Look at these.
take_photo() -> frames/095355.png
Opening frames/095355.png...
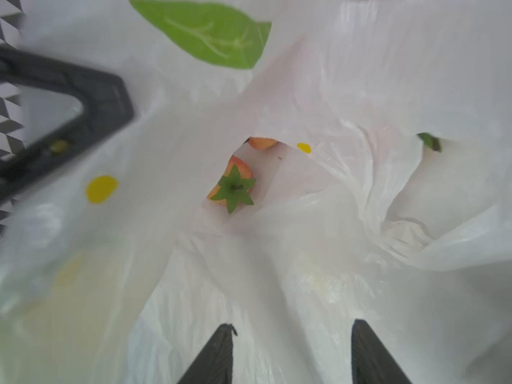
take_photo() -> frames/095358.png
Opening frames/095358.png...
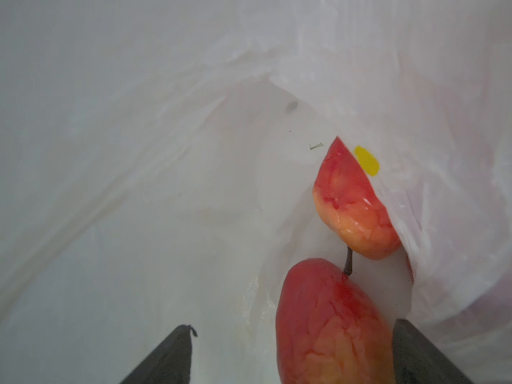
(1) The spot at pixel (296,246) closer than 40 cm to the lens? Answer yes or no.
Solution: Yes.
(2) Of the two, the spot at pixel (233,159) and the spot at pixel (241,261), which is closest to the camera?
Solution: The spot at pixel (241,261).
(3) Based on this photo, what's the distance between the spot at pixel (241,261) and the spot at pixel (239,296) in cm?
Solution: 2.3 cm.
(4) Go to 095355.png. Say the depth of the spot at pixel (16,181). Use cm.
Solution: 9.3 cm.
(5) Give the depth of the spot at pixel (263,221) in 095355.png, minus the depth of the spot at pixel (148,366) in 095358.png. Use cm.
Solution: 17.6 cm.
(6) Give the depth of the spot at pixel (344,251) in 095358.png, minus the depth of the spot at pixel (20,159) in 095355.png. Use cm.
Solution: 4.6 cm.
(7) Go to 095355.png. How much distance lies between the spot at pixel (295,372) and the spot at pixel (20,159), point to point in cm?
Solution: 20.5 cm.
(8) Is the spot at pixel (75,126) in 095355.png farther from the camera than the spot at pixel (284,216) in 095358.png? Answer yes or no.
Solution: No.
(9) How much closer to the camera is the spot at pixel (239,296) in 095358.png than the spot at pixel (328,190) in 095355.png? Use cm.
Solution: 3.4 cm.
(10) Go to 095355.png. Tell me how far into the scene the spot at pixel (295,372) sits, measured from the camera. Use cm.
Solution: 18.7 cm.
